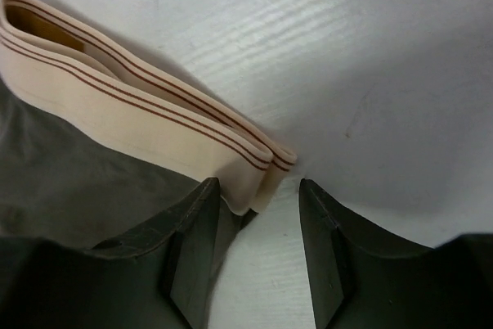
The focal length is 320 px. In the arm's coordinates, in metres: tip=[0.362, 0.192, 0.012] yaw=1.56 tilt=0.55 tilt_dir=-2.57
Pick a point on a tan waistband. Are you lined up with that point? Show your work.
Tan waistband: pixel (62, 67)
Going straight down, the gripper lands at: (253, 181)
Gap right in the image ≈ -0.083 m
Gap up in the image ≈ 0.049 m
Image right, in the arm's axes = (cos(yaw), sin(yaw)) = (cos(1.56), sin(1.56)) = (0.011, 1.000)
Image up, in the arm's axes = (-sin(yaw), cos(yaw)) = (-1.000, 0.011)
Move = gap right × image right + gap up × image up = -0.083 × (0.011, 1.000) + 0.049 × (-1.000, 0.011) = (-0.050, -0.082) m
Goal = tip + move = (0.362, 0.192) + (-0.050, -0.082) = (0.312, 0.110) m
Length of the move = √((-0.050)² + (-0.082)²) = 0.096 m
Lined up (within 0.02 m)? 0.096 ≥ 0.02, so no
